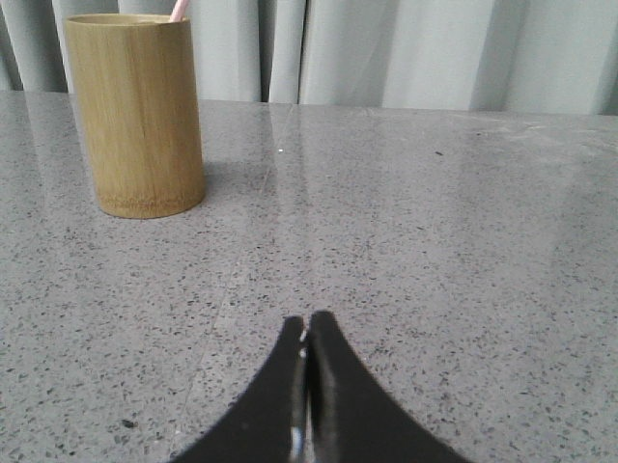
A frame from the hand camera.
In the pointing direction, the distance still to close between the jaws and the tan bamboo cup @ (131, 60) is 20.3 cm.
The lateral offset of the tan bamboo cup from the gripper fingertips is 10.9 cm to the left.
Measured in the wrist cam image, the tan bamboo cup's vertical distance from the end effector's aim line is 6.0 cm up.
